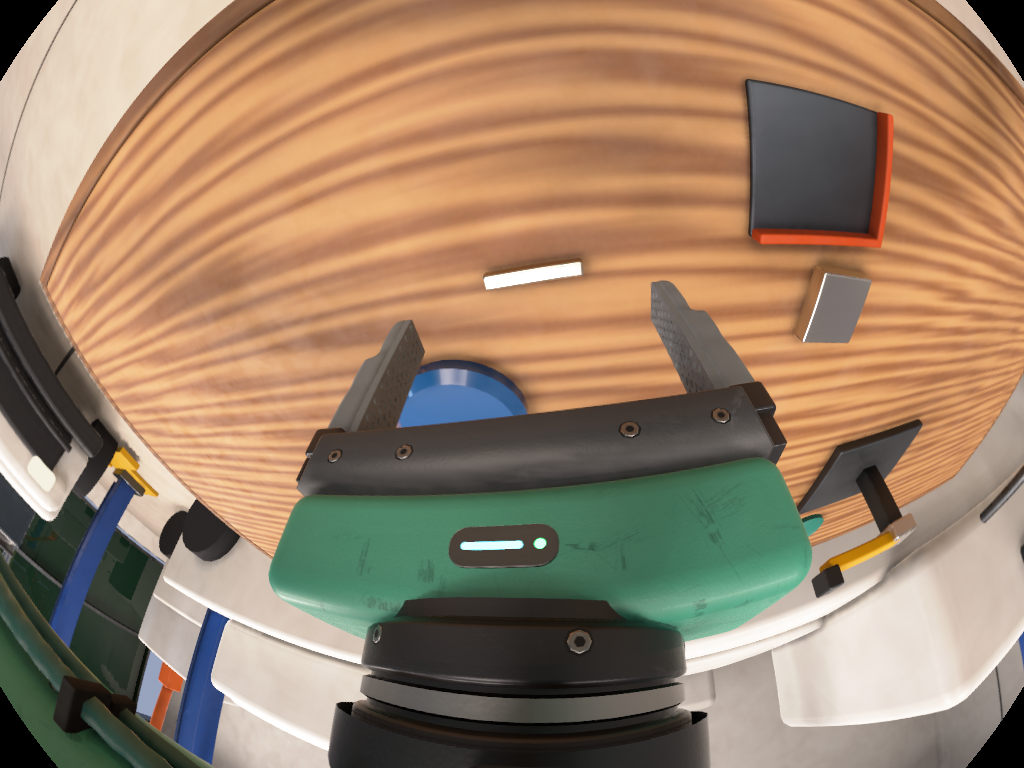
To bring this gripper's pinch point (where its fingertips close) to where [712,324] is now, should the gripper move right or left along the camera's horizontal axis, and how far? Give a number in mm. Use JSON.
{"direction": "right", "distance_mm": 63}

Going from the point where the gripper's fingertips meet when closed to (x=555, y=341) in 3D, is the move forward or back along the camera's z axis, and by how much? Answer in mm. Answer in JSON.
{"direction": "forward", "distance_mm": 79}

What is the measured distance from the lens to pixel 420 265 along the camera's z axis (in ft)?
0.683

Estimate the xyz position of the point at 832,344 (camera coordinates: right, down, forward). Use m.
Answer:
(0.277, -0.034, 0.221)

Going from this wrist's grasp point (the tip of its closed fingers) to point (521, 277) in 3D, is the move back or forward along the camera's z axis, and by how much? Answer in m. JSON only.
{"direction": "forward", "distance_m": 0.042}

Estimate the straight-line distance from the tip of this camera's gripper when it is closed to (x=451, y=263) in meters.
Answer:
0.077

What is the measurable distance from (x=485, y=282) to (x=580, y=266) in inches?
2.23

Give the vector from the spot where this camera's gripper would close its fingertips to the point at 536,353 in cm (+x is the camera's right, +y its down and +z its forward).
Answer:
(0.8, 1.0, 8.6)

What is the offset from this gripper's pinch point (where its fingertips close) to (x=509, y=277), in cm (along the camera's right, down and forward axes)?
(-1.0, -3.2, 4.2)

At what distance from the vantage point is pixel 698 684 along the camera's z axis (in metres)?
2.199

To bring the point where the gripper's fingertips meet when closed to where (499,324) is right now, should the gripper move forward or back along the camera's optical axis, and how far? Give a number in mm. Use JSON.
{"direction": "forward", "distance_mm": 72}

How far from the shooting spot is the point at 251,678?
1.303 meters

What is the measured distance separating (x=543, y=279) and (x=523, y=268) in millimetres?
13

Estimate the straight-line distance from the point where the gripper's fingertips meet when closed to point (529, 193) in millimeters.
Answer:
75

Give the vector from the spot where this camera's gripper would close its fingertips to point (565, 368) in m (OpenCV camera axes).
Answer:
(0.030, 0.020, 0.094)

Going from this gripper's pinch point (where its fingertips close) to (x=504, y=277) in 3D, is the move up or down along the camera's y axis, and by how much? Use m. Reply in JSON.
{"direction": "up", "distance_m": 0.032}

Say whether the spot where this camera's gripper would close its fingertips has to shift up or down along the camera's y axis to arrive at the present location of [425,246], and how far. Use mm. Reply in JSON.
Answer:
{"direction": "up", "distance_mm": 52}

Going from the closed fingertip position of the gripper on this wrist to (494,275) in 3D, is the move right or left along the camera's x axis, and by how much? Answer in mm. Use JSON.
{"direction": "left", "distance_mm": 19}

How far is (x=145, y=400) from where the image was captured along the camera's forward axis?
1.043 feet
